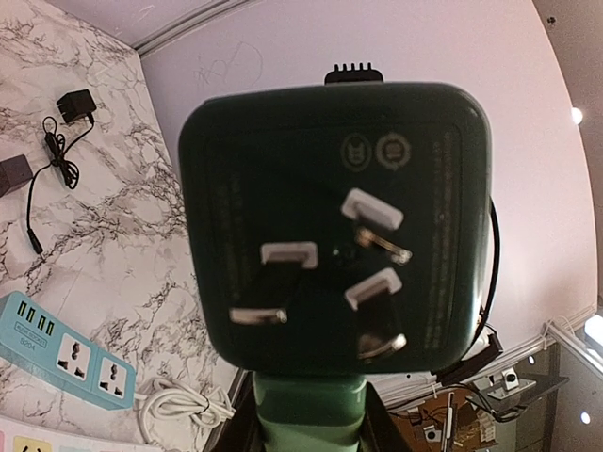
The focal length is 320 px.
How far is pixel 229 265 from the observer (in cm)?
5.8

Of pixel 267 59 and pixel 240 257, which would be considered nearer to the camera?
pixel 240 257

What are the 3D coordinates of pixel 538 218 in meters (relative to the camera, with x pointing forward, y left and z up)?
(0.612, -0.542, 0.031)

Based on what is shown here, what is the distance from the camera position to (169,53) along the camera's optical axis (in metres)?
0.596

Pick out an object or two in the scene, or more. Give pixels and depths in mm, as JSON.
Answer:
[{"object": "light green block", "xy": [307, 414], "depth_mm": 69}, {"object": "cube", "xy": [334, 221], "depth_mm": 53}]

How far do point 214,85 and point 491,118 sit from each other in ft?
1.966

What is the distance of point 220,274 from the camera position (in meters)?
0.058

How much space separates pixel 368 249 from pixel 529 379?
90.6cm

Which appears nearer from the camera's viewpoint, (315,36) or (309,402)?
(309,402)

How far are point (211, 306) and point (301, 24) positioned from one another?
2.242ft

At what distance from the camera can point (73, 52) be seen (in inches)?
13.59

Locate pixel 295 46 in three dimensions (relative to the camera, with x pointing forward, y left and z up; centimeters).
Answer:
(58.4, 2.5, 38.5)

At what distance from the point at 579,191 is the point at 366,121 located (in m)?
0.867

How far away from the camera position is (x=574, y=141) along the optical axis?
56.8 cm

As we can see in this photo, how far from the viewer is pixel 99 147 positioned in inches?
14.92

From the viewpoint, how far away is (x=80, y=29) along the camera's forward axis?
36.4 cm

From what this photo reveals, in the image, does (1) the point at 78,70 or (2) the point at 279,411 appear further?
(1) the point at 78,70

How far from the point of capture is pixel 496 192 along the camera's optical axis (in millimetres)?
609
